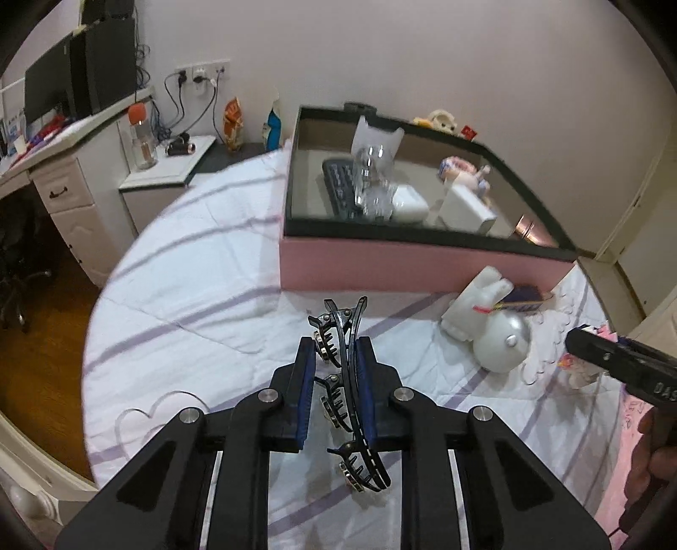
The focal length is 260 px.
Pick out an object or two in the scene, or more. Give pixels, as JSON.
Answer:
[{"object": "black toothed plastic hair clip", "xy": [345, 381]}]

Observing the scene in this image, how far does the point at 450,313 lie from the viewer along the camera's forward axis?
15.7 centimetres

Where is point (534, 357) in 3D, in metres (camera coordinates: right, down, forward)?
(0.167, 0.066, 0.160)

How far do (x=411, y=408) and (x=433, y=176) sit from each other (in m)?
0.318

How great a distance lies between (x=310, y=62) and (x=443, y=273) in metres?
1.024

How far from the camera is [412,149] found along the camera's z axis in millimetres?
318

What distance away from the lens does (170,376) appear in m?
0.118

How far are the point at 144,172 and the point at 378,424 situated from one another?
41.67 inches

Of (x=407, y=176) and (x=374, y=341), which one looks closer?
(x=374, y=341)

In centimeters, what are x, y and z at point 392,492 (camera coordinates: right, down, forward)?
(3.1, 11.0, 9.8)

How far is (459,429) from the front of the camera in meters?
0.062

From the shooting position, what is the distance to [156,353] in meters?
0.124

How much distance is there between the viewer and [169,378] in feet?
0.385

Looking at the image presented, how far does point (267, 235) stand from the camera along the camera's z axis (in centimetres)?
19.9

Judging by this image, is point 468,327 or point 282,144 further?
point 282,144

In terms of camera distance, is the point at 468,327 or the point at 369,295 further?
the point at 369,295

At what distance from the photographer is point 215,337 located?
14.0cm

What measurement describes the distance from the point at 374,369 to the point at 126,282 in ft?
0.593
